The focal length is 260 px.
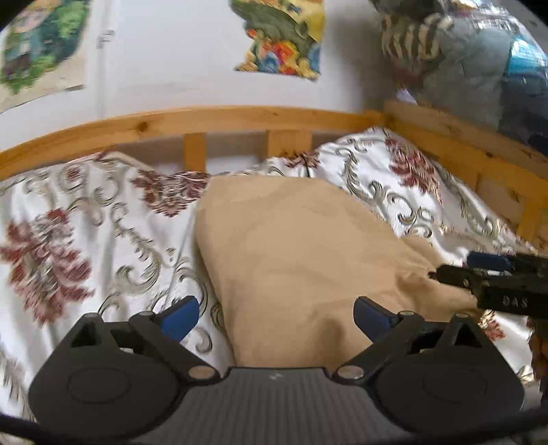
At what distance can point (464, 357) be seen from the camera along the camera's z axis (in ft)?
0.178

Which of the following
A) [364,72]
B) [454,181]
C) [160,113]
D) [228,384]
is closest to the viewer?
[228,384]

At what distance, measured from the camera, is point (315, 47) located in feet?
1.775

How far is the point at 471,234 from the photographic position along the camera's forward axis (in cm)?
40.6

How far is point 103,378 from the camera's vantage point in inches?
1.87

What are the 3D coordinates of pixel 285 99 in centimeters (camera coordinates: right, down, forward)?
(2.2, -35.5, 58.7)

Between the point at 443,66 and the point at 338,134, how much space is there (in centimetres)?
34.4

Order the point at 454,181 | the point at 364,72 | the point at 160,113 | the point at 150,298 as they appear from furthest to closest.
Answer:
the point at 364,72
the point at 454,181
the point at 160,113
the point at 150,298

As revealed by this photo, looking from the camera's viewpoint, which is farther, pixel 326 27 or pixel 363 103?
pixel 363 103

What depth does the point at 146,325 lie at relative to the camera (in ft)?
0.272

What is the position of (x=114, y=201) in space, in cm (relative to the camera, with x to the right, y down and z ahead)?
(-27.6, -6.1, 36.7)

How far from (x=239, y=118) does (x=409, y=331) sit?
20.65 inches

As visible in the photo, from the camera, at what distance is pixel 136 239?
345 mm

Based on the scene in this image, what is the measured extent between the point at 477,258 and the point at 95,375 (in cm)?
33.2

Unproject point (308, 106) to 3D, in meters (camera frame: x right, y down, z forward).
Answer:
(0.086, -0.355, 0.624)

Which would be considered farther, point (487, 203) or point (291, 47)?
point (291, 47)

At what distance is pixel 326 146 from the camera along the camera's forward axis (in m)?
0.576

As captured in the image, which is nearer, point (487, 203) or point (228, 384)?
point (228, 384)

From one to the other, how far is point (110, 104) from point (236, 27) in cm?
33.6

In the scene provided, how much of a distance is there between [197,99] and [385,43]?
51.6 centimetres

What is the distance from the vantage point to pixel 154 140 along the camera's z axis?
0.458 metres

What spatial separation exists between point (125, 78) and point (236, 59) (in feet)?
0.855

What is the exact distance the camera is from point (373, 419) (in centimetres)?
4.1
